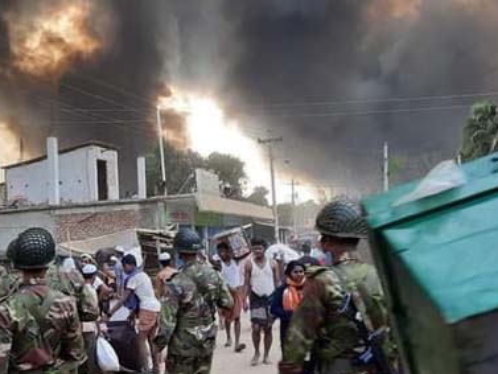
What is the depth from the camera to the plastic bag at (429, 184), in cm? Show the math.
Edges: (395, 202), (466, 176)
Physical size across the view ~ 20.7 cm
Apparent size = sqrt((466 - 395)**2 + (202 - 176)**2) = 76 px
Focal length ~ 630 px
Distance from the camera = focal length * physical size / apparent size = 630 * 20.7 / 76 = 171.6 cm
